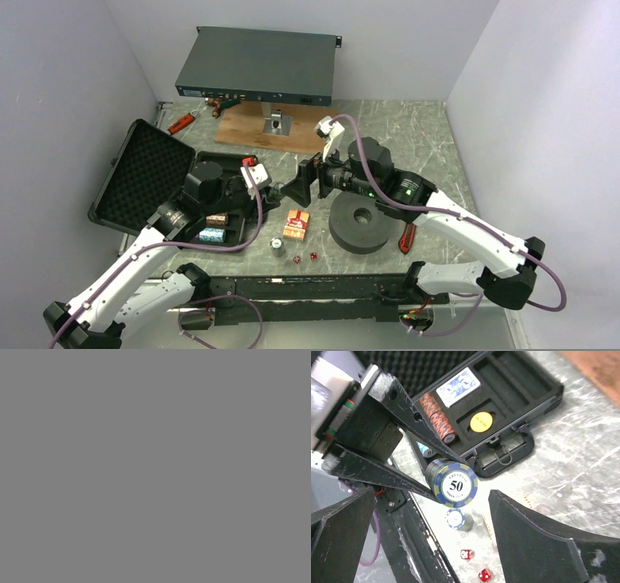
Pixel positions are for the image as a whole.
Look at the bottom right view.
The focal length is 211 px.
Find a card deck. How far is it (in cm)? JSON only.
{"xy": [457, 380], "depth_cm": 50.2}
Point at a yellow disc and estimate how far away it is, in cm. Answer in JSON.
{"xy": [480, 422], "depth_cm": 46.3}
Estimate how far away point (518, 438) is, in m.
0.447
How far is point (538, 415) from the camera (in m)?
0.436
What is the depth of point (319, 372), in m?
0.106
